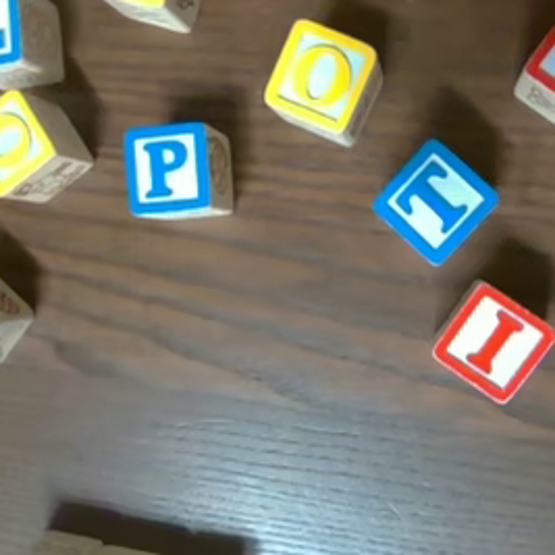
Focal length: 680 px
> Suppose the red-lettered cube at pixel (493, 344) and the yellow-faced cube at pixel (21, 142) swapped positions. From the camera's view, which side of the yellow-faced cube at pixel (21, 142) would the red-lettered cube at pixel (493, 344) sit on, left or right?
A) left
B) right
A)
> Using clock directions with 12 straight ahead, is the red-lettered cube at pixel (493, 344) nearer 9 o'clock or 3 o'clock for someone in front of the camera facing it?
A) 9 o'clock
B) 3 o'clock
A)
> If this photo were rotated 90 degrees clockwise, would the yellow-faced cube at pixel (21, 142) end up nearer the top or bottom?
A) bottom
B) top
B)
